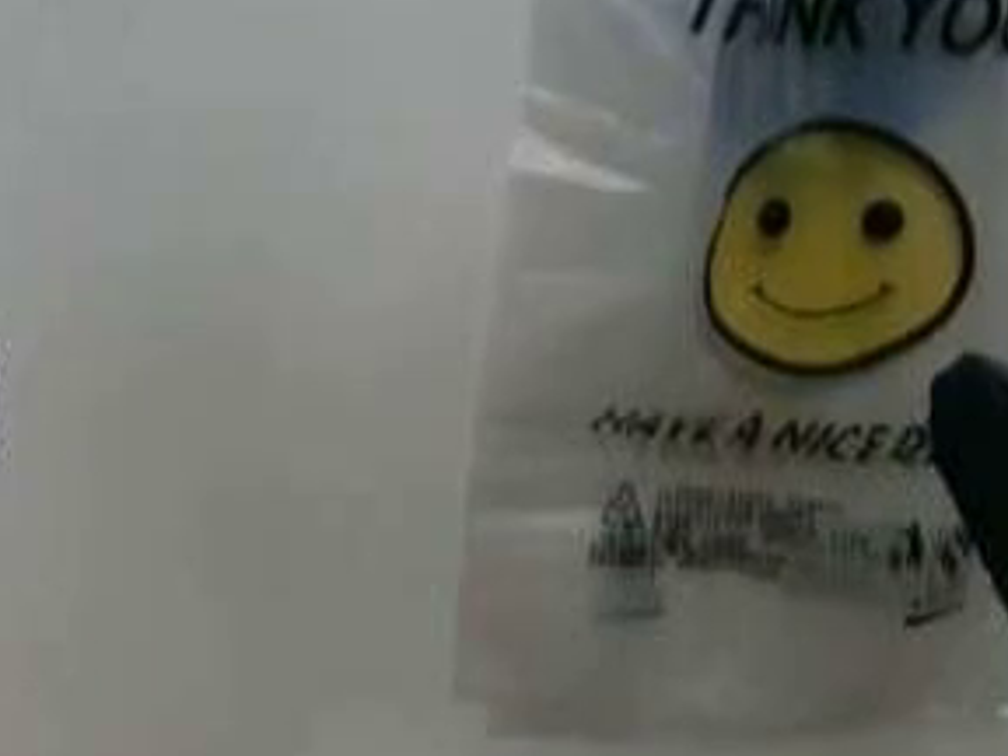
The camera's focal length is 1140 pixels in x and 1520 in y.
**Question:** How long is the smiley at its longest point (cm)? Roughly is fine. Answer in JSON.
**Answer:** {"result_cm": 12}

